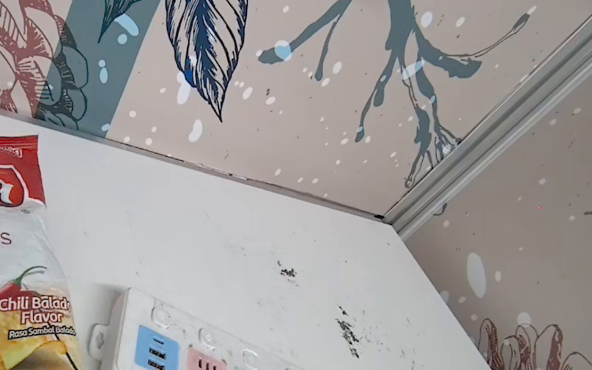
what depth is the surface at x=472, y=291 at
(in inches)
~34.1 inches
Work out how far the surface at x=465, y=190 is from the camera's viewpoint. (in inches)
~36.0 inches
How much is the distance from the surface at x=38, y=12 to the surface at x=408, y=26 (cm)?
~44.4 centimetres
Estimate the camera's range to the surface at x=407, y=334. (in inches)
~26.3 inches
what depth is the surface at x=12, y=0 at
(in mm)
~432 millimetres
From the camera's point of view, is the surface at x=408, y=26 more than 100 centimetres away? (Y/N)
N
